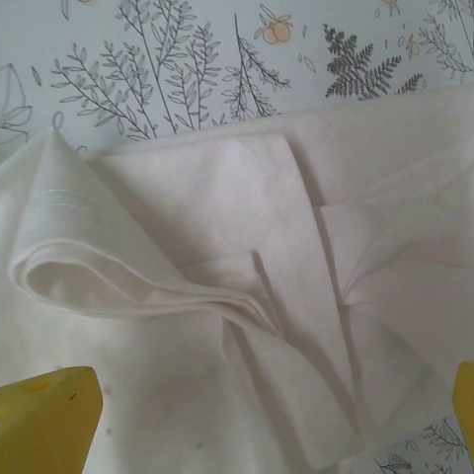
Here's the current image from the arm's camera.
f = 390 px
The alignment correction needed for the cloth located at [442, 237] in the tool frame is 106mm right and 31mm down.
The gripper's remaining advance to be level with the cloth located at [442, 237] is 148mm.
